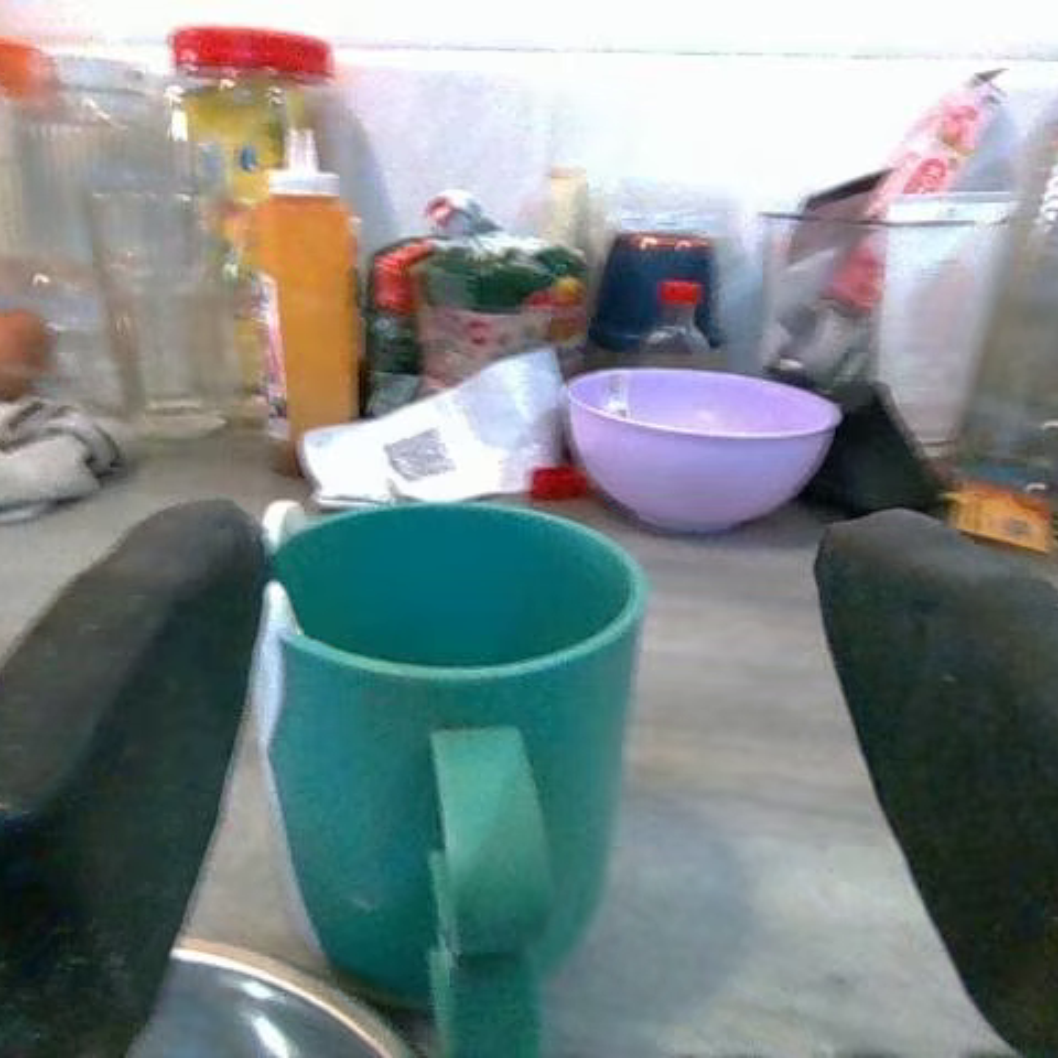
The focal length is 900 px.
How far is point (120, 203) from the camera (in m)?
0.555
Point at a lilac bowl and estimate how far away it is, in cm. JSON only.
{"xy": [695, 450], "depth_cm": 40.4}
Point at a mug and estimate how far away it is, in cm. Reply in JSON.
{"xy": [455, 765], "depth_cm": 15.3}
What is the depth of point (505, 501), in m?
0.487
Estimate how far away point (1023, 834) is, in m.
0.064
